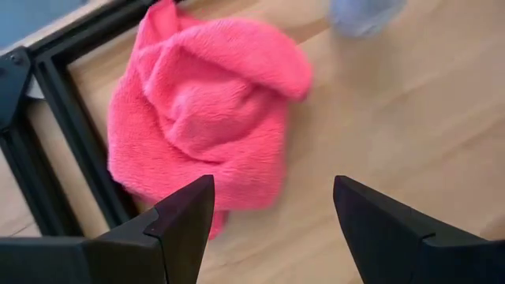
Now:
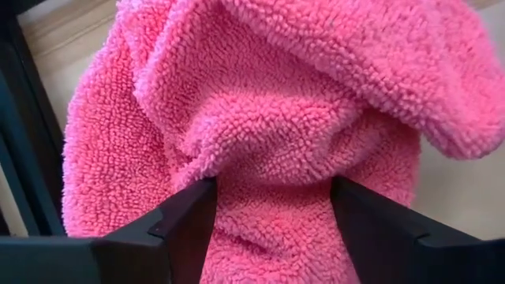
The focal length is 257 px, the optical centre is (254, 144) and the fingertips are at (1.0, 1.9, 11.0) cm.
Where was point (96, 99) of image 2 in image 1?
[123, 100]
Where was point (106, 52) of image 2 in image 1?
[126, 77]
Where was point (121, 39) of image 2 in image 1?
[134, 70]
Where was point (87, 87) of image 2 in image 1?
[118, 94]
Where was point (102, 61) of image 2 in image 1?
[125, 81]
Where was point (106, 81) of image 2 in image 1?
[128, 91]
